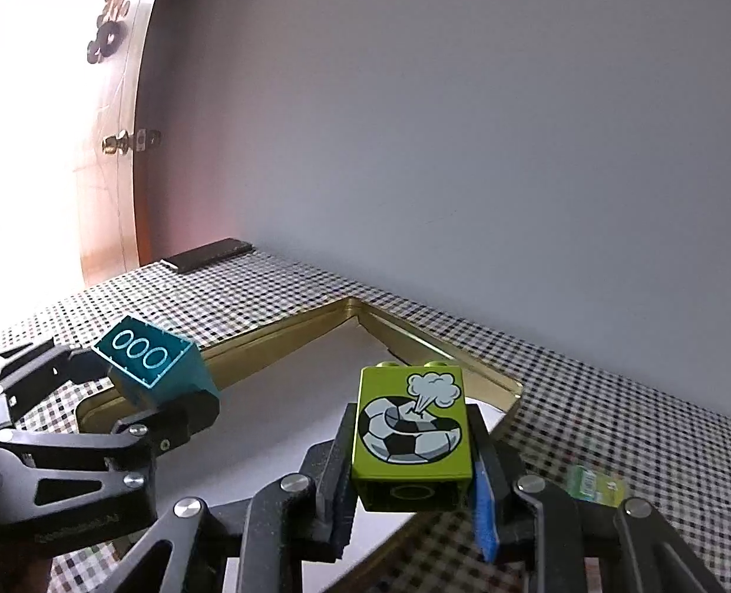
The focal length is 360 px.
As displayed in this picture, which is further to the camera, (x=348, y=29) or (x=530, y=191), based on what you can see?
(x=348, y=29)

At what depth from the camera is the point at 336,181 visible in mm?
485

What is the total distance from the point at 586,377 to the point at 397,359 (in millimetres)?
212

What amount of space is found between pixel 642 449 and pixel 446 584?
0.731ft

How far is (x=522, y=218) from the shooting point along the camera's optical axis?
0.366 metres

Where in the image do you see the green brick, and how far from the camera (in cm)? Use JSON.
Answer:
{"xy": [412, 434], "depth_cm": 9.2}

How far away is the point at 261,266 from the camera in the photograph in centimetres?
53.5

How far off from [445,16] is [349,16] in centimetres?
14.8

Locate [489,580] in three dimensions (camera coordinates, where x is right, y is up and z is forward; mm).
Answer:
(63, -155, 144)

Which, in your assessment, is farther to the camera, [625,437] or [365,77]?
[365,77]

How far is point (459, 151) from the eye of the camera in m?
0.375

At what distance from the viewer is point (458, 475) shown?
7.9cm

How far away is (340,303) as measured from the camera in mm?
331

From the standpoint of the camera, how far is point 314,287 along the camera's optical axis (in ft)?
1.575

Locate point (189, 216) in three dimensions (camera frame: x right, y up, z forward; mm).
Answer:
(-387, 179, 716)

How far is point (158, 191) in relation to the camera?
0.761 metres

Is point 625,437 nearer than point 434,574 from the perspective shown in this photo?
No

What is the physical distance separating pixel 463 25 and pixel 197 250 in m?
0.503

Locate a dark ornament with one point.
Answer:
[108, 34]
